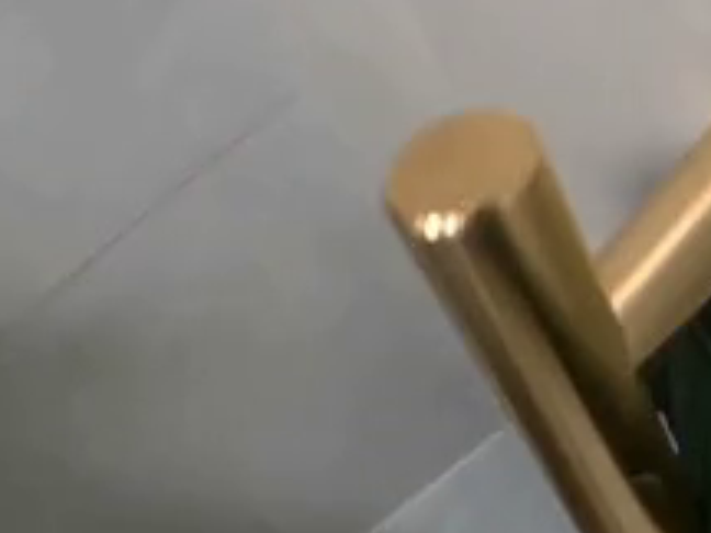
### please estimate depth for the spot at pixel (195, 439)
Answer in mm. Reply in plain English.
The spot at pixel (195, 439) appears at a camera distance of 772 millimetres.

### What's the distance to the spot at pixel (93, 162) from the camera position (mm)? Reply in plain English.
The distance from the camera to the spot at pixel (93, 162) is 631 millimetres.

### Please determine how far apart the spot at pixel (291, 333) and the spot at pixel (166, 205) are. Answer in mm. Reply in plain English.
The spot at pixel (291, 333) and the spot at pixel (166, 205) are 147 millimetres apart.

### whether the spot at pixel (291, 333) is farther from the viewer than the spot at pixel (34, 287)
yes

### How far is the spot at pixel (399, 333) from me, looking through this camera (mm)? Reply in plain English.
The spot at pixel (399, 333) lies at roughly 801 millimetres from the camera.

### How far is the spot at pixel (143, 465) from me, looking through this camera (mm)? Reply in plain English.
From the viewpoint of this photo, the spot at pixel (143, 465) is 763 millimetres away.

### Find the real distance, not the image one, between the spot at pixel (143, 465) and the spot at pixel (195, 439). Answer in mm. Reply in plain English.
The spot at pixel (143, 465) and the spot at pixel (195, 439) sit about 43 millimetres from each other.

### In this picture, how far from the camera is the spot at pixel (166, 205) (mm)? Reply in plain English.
In camera coordinates, the spot at pixel (166, 205) has a depth of 665 millimetres.

